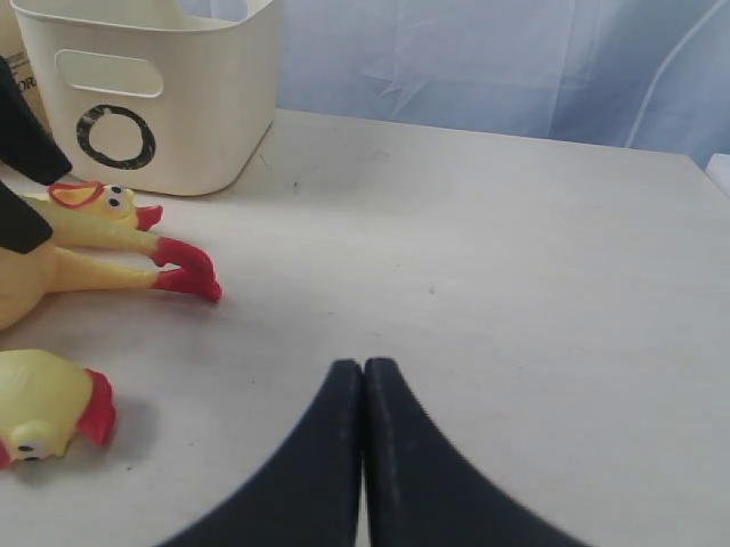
[request] How big is the sideways gap from the hand to the small rubber chicken at (54,399), and which way in m? Roughly is fine. Number only. Count right as positive.
[reply] -0.15
[request] Along the direction of approach, how far does the small rubber chicken at (54,399) lie ahead of the tips in m? Roughly is fine. Number only.
[reply] 0.13
